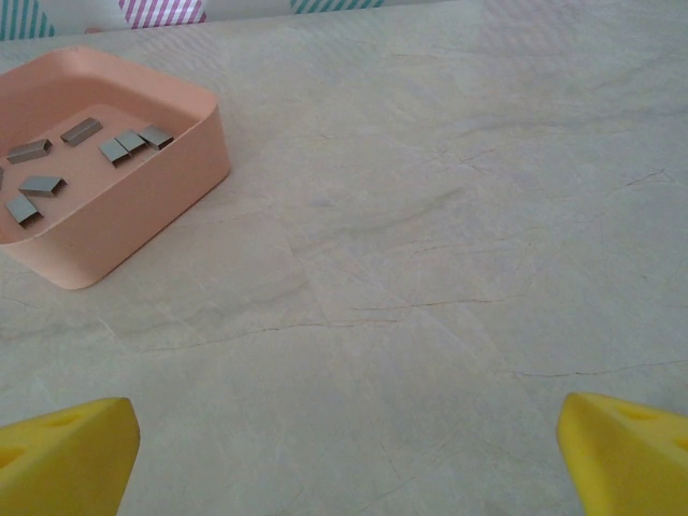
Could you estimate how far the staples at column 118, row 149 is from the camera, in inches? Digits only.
11.0

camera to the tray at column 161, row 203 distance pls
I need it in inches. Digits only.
8.7

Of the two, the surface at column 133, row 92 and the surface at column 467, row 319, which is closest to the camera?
surface at column 467, row 319

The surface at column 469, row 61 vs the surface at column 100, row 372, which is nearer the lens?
surface at column 100, row 372

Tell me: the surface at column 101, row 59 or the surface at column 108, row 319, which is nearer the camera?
surface at column 108, row 319

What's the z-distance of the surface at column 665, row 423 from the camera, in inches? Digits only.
2.9

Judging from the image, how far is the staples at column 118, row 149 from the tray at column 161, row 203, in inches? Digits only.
3.6

